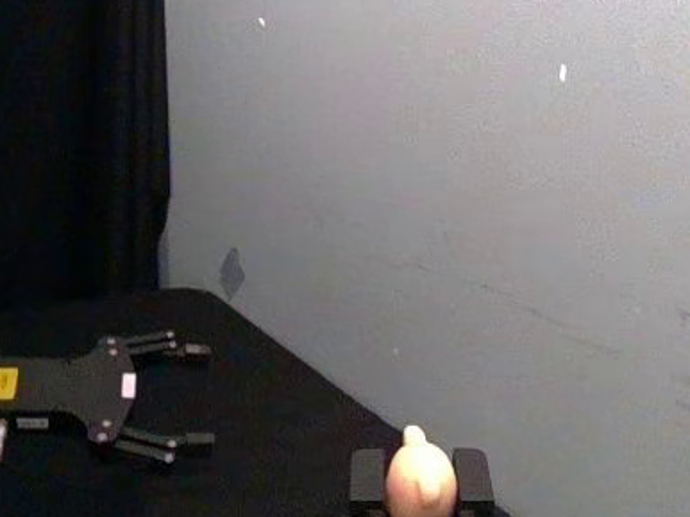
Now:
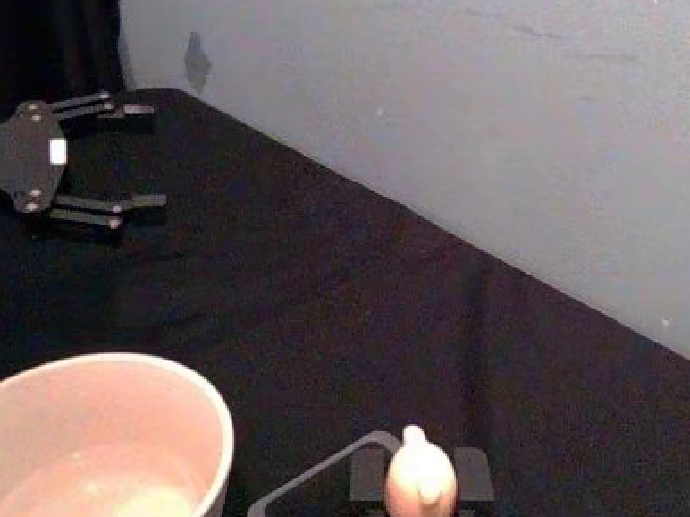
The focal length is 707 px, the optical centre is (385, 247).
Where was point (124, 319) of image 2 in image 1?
out of view
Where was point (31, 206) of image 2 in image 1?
[101, 436]
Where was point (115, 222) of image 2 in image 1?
[169, 457]
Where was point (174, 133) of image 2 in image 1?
[204, 338]
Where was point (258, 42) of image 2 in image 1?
[292, 268]
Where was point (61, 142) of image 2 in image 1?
[132, 376]
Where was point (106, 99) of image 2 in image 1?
[171, 337]
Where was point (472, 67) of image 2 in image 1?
[482, 330]
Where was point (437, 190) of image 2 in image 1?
[441, 429]
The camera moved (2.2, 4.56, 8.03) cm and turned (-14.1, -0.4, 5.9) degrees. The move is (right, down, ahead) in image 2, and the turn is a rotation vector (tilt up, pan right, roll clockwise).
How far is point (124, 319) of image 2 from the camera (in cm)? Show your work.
Match in image 1: out of view, so can't triangulate
Depth ≈ 48.8 cm
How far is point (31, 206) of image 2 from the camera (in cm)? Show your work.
Match in image 1: (101, 436)
Lens distortion: small
Without the rotation = (101, 436) rotated by (14.1, 0.4, -5.9) degrees = (129, 284)
Shift in x = 129 − 31 = 98 px
Pixels from centre = 129 − 385 = -256 px
Depth = (focal length × move right − pixels from centre × move ahead) ÷ shift = (707 × 2.2 − (-256) × 8.03) ÷ 98 = (1555.4 − (-2055.68)) ÷ 98 = 3611.08 ÷ 98 = 36.8 cm
